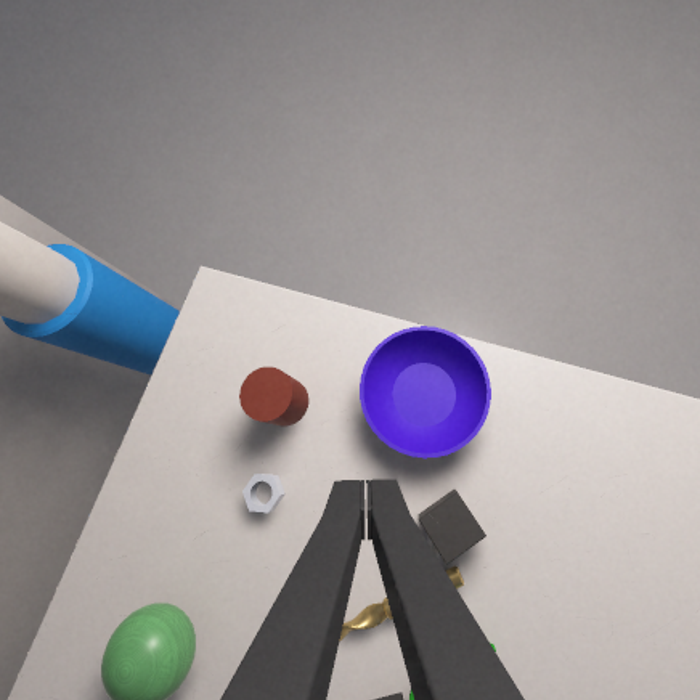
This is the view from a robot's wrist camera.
* **the block at column 451, row 527 depth along approach from the gripper tips:** 15.1 centimeters
* **the cylinder at column 273, row 397 depth along approach from the gripper tips:** 17.6 centimeters
* **the bowl at column 424, row 392 depth along approach from the gripper tips:** 21.1 centimeters
